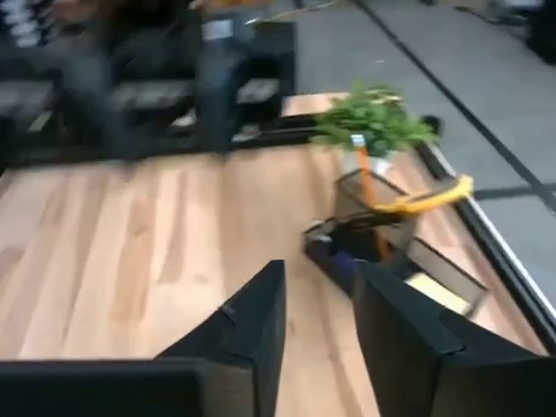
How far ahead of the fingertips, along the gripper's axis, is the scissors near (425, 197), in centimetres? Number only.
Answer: 29.7
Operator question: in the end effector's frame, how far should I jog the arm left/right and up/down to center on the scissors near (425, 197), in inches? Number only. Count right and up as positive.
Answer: (5.2, -2.9)
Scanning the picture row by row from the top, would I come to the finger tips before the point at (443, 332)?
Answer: yes
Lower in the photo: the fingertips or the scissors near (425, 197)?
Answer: the fingertips
